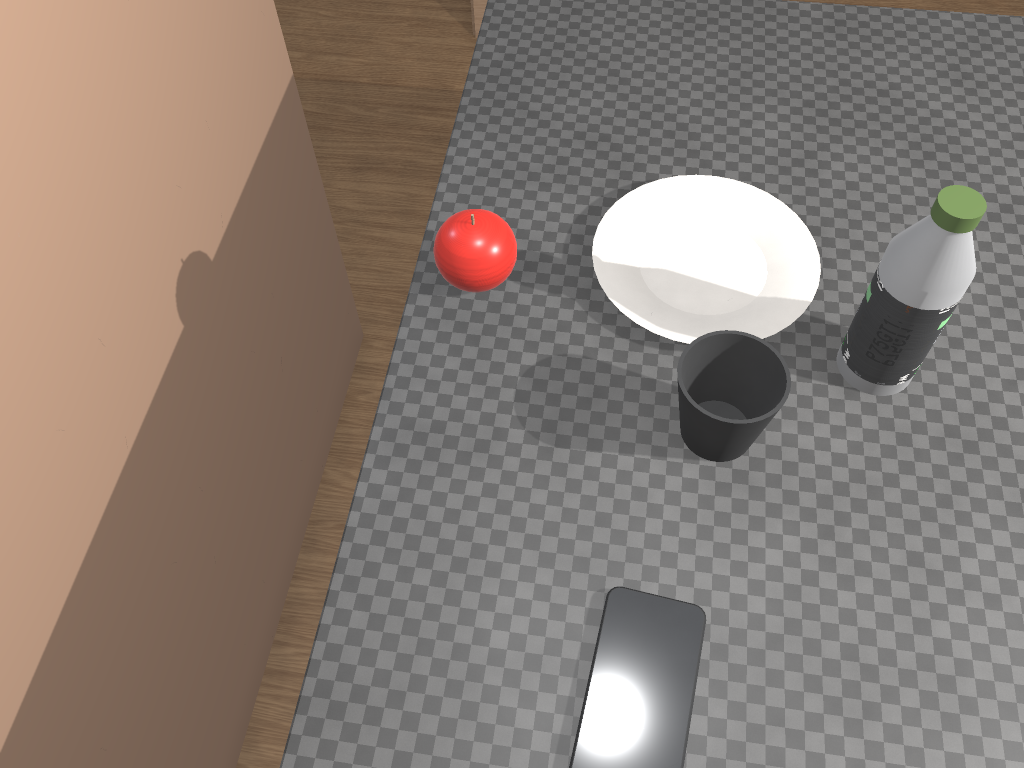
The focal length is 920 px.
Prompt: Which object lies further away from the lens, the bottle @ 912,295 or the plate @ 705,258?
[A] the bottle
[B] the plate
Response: [B]

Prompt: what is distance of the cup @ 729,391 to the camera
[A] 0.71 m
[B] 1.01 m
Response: [A]

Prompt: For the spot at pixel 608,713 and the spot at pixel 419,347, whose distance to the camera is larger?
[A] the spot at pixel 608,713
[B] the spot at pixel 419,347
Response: [B]

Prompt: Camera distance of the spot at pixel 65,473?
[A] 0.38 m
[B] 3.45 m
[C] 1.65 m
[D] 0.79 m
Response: [D]

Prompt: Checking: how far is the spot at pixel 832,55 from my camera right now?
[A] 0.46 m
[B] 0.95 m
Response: [B]

